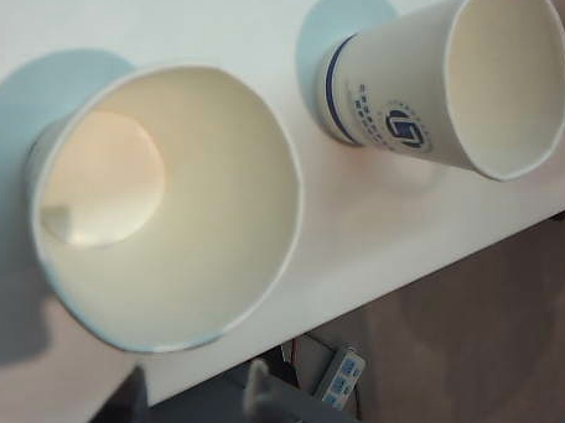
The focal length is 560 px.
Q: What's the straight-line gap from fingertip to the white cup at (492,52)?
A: 20 centimeters.
